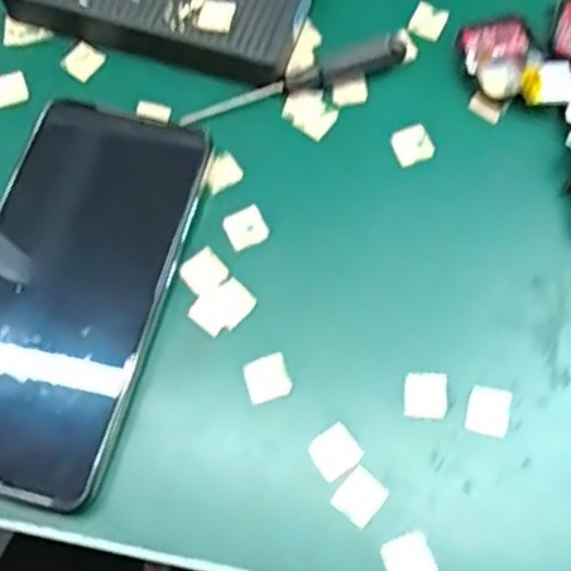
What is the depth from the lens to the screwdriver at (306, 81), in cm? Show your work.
Edge pixels: (178, 121), (408, 43)
Physical span across the line of sight: about 11.2 cm
Apparent span = sqrt((408 - 178)^2 + (121 - 43)^2) = 243 px
Focal length: about 780 px
Distance = focal length * physical span / apparent span = 780 * 11.2 / 243 = 36.0 cm
